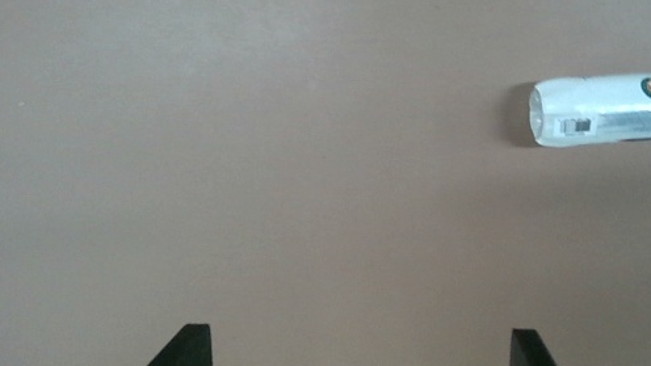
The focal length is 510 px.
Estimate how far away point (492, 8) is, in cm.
57.4
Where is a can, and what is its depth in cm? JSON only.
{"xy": [639, 106], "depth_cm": 52.4}
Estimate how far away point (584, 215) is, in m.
0.62
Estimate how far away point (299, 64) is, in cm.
59.0
